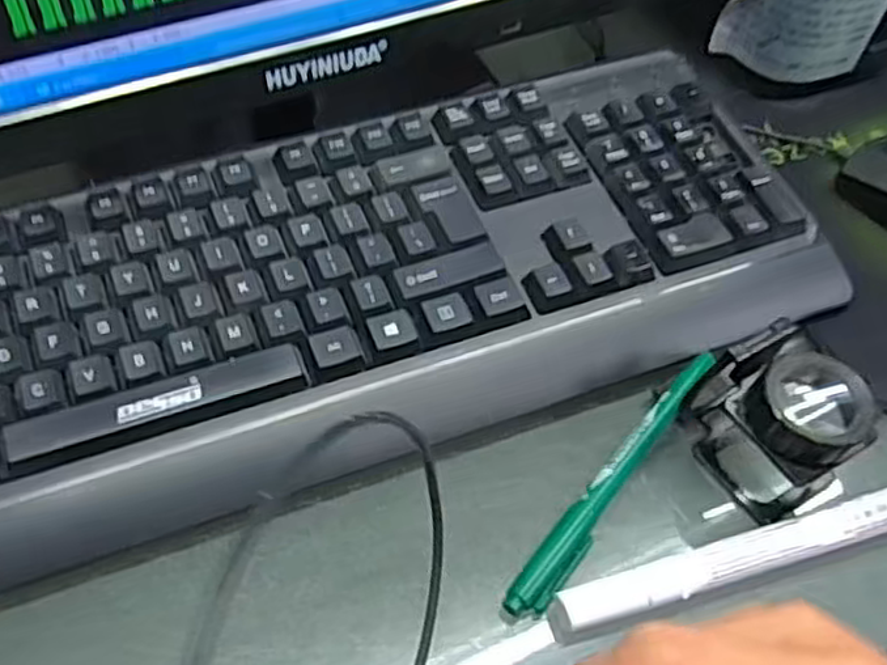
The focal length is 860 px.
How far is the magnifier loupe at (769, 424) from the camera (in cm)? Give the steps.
Edge pixels: (717, 482), (842, 360)
Real span ~ 6.6 cm
Span in pixels = sqrt((842 - 717)**2 + (482 - 360)**2) = 175 px
Distance from the camera = focal length * real span / span in pixels = 860 * 6.6 / 175 = 32.4 cm
